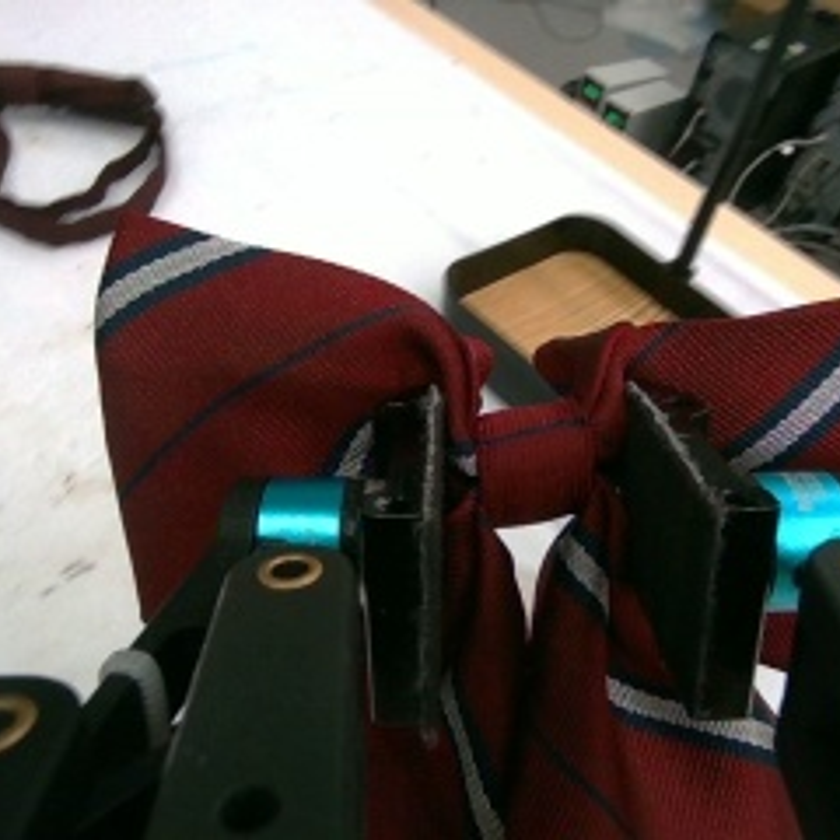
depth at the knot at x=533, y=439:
9.8 cm
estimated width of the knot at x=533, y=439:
1.5 cm
